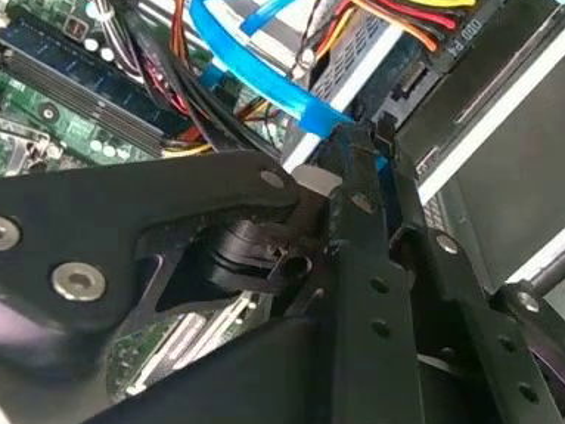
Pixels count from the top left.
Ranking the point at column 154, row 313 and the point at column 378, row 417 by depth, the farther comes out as the point at column 154, row 313.
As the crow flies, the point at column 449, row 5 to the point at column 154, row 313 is 108 mm.
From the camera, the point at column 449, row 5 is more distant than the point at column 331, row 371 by 79 mm.
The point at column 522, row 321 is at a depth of 109 mm.
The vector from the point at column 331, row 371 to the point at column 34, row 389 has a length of 34 mm.
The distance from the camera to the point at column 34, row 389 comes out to 68 mm.
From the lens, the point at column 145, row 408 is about 65 mm away.
